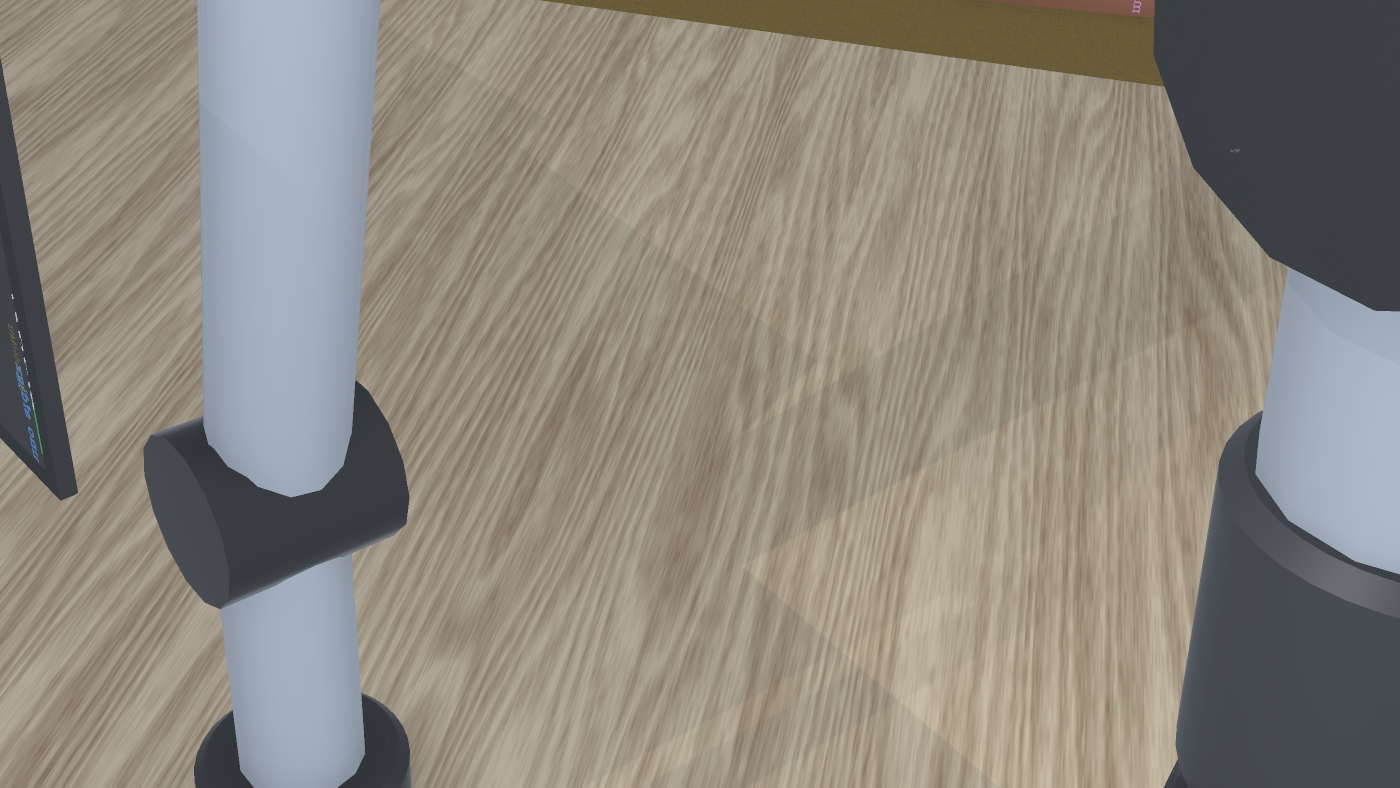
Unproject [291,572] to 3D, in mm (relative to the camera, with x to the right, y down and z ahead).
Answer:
(-135, 59, 588)

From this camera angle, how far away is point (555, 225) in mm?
1083

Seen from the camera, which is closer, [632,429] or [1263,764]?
[1263,764]

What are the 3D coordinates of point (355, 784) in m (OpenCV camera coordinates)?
(-0.129, 0.146, 0.665)

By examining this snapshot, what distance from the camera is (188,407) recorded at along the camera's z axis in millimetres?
909

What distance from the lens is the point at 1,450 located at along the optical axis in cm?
87.1

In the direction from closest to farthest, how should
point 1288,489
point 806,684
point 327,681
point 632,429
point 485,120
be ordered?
point 1288,489
point 327,681
point 806,684
point 632,429
point 485,120

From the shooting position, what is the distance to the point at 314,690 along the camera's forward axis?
2.067ft

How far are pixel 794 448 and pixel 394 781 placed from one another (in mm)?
316

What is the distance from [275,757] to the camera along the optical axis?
0.645 meters

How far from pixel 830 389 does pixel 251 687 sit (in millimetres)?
415

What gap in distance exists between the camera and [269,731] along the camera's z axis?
2.092 feet

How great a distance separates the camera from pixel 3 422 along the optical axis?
75.0 centimetres

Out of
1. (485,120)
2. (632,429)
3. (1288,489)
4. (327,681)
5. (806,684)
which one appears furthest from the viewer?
(485,120)

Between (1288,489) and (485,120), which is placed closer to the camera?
(1288,489)

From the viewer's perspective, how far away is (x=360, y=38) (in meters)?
0.468

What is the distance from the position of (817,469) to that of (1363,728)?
0.673 metres

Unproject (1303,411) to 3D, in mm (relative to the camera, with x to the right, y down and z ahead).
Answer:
(75, 2, 221)

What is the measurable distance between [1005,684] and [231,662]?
337mm

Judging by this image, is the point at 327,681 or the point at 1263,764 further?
the point at 327,681

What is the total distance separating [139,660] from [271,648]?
6.85 inches

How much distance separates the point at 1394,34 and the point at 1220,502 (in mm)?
78

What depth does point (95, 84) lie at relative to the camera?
3.937 feet
